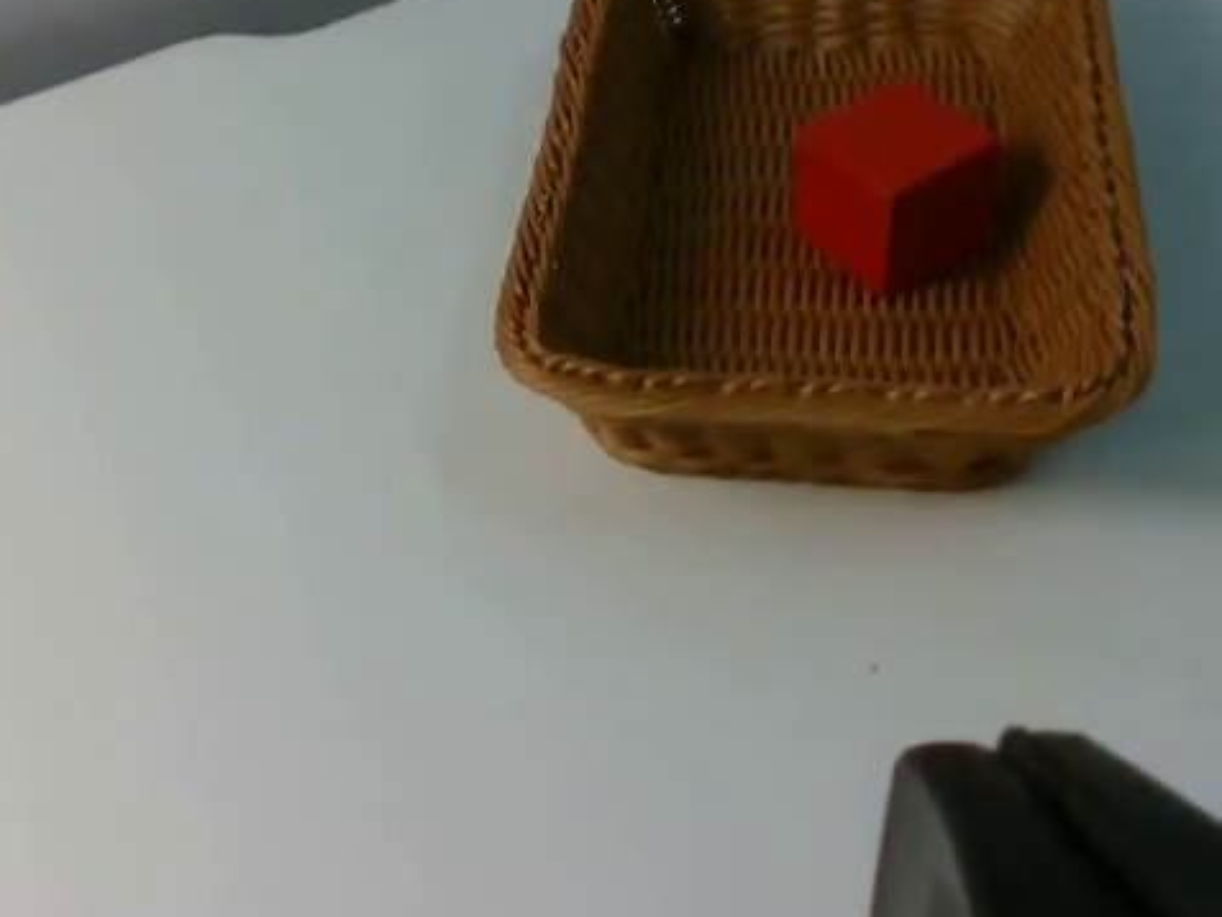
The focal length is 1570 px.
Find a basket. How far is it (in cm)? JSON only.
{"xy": [710, 231], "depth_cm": 61.5}
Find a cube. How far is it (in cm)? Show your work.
Position in the image: (892, 185)
Edges: (799, 236), (996, 138)
Size in the image = √((996 - 799)² + (236 - 138)²) = 220 px
Actual size ≈ 7.8 cm
Distance from the camera = focal length × actual size / size in the image = 1570 × 7.8 / 220 = 55.7 cm
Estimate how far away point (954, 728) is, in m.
0.458
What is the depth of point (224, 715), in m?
0.497
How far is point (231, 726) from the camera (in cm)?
49.4
